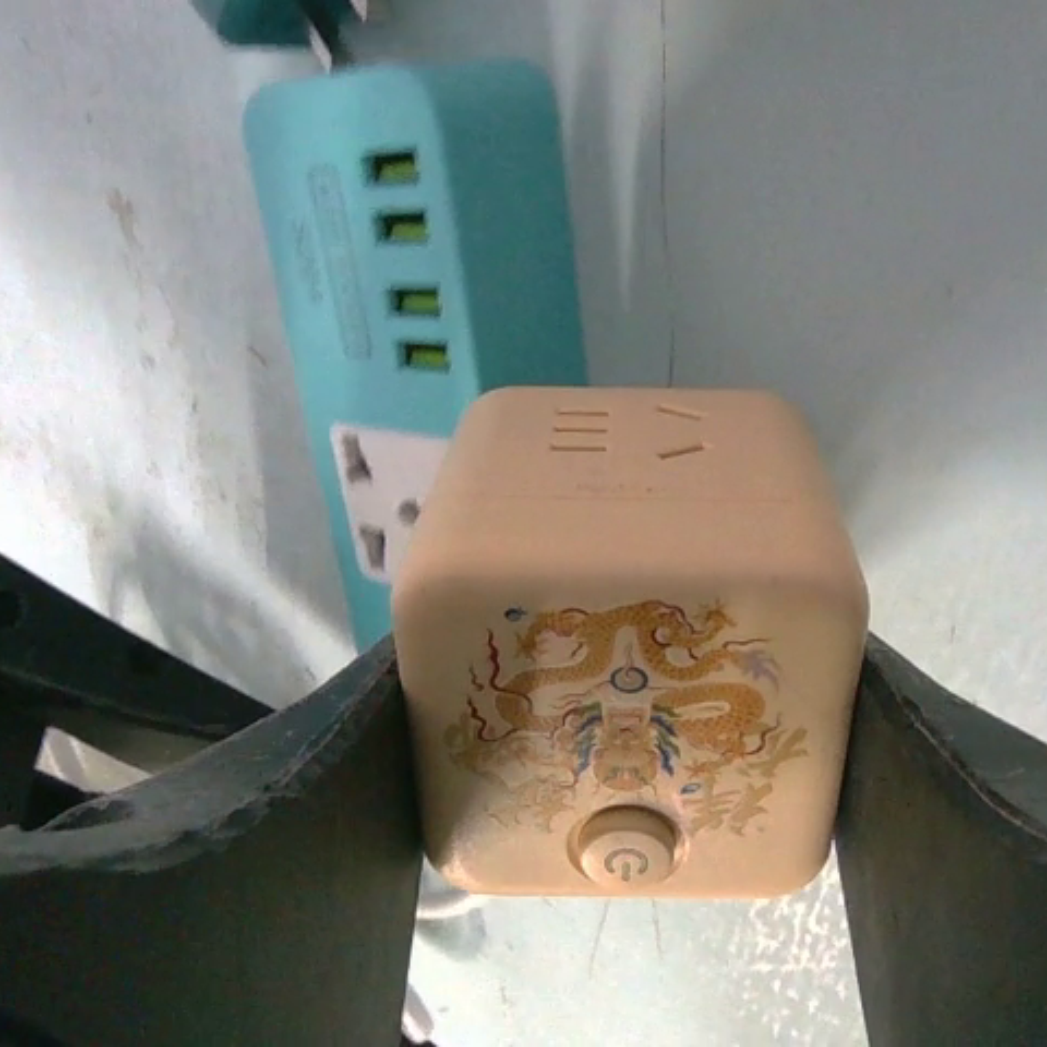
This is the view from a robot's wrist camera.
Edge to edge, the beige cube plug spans 5.4 cm.
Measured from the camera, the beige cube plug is 10.6 cm away.
